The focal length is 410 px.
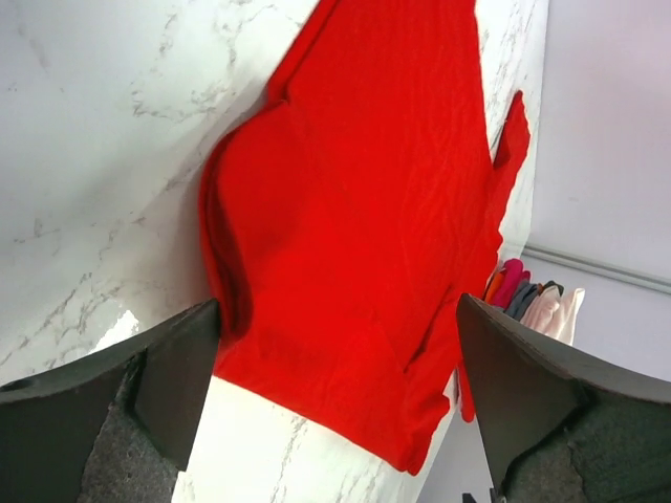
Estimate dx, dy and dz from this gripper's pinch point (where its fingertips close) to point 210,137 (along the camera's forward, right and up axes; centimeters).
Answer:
(2.9, -5.6, 6.9)

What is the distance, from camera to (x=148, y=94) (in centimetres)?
15.1

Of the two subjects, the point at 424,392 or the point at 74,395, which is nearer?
the point at 74,395

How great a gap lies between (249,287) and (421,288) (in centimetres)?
27.7

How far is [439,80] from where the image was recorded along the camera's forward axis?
0.345 m

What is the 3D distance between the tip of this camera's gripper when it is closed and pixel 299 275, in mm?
108

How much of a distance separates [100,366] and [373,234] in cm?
25.4

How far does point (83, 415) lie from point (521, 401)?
0.091 meters

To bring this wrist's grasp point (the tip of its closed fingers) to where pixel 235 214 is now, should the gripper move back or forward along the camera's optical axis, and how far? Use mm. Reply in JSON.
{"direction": "forward", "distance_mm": 47}

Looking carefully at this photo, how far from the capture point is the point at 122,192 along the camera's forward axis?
0.502 ft

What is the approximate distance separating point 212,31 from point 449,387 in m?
0.693

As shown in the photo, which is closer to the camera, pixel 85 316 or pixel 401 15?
pixel 85 316

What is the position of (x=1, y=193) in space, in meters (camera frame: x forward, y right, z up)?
(0.123, -0.103, 0.018)

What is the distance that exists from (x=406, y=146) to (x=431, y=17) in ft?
0.311

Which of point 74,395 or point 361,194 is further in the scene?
point 361,194

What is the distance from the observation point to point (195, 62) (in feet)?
0.533

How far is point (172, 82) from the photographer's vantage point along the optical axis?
0.157 metres

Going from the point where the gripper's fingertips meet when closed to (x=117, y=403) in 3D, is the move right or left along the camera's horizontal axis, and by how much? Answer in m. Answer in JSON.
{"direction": "left", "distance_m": 0.042}

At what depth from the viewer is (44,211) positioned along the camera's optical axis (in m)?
0.134

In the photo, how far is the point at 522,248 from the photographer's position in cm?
97.4

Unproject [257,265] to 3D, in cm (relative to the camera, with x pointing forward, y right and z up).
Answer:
(22.0, -4.5, -0.7)

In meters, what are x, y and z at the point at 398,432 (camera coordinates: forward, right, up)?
(0.522, 0.073, -0.229)

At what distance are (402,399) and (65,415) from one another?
0.470 metres

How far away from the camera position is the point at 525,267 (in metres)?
1.042

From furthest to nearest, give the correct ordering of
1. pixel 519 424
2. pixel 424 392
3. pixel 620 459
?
pixel 424 392
pixel 519 424
pixel 620 459

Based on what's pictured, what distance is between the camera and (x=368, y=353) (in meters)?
0.375

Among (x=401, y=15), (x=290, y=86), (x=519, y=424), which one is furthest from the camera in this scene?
(x=401, y=15)
